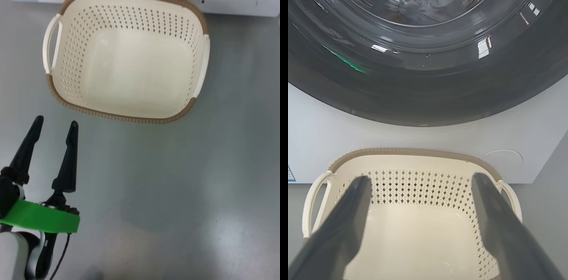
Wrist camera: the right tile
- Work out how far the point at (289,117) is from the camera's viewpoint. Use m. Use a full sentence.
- The depth of the point at (289,117) is 0.374 metres.
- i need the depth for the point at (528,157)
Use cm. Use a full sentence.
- Relative to the camera, the point at (528,157) sits at a depth of 48.5 centimetres.
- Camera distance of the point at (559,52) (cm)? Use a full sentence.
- From the lens, the point at (559,52) is about 28.3 centimetres away.
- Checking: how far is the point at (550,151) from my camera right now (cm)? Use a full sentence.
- The range from the camera to the point at (550,151) is 47.8 centimetres.
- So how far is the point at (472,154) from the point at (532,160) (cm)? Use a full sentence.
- The distance from the point at (472,154) to the point at (532,160) is 12.6 centimetres.
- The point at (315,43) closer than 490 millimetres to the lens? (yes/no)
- Yes
